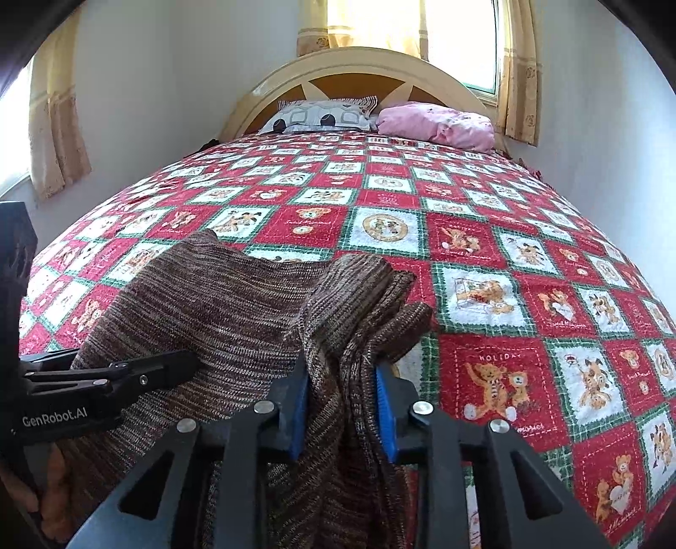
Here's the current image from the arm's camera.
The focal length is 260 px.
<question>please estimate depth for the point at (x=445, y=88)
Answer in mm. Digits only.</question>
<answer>1048</answer>
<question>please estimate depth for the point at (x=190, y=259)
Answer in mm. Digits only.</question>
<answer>165</answer>
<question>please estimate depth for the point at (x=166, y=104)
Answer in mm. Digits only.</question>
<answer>1253</answer>
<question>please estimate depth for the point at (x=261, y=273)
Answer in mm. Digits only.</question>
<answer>173</answer>
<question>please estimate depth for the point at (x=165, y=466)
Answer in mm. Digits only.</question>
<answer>47</answer>
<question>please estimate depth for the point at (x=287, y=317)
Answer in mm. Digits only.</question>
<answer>143</answer>
